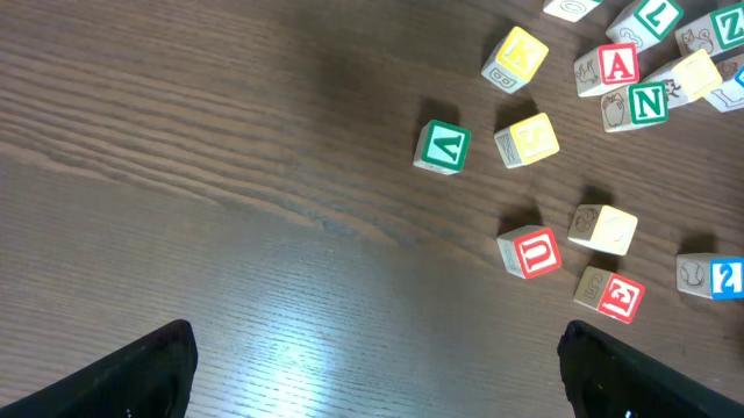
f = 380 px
> Depth estimate for the pale block at 602,225, please.
272 millimetres
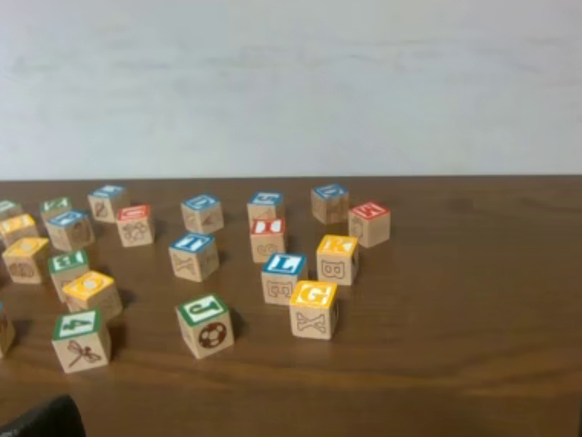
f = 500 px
> Depth estimate for the pale block at 201,313, please.
346 millimetres
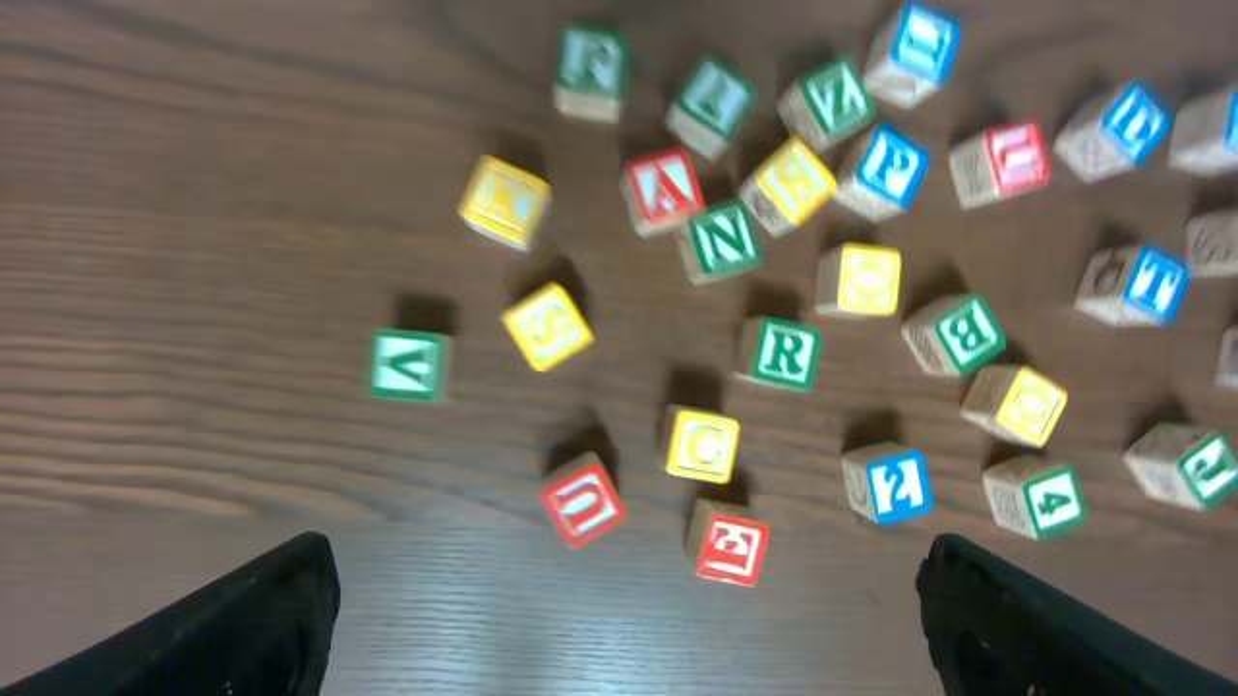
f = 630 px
> Depth estimate for the yellow block at 548,327, please.
284 millimetres
